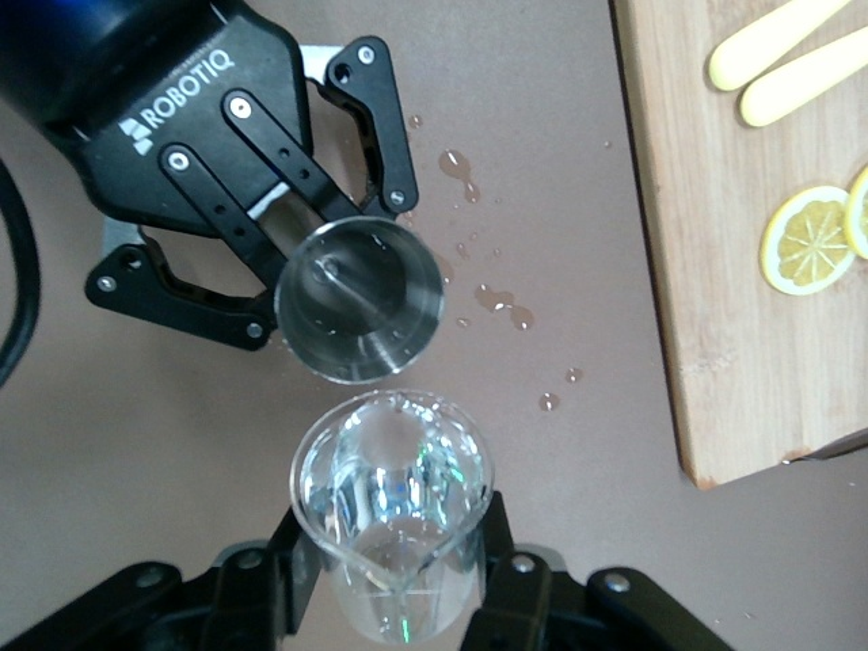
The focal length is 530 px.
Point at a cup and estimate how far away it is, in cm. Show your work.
Pixel: (360, 300)
Edges: (308, 365), (410, 233)
Size in pixels = √((410 − 308)² + (365 − 233)²) = 167 px
True size ≈ 4.6 cm
Distance from the camera = focal length × true size / size in pixels = 530 × 4.6 / 167 = 14.6 cm
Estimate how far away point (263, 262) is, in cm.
16.7
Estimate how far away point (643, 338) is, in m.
0.311
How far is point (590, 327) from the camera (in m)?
0.304
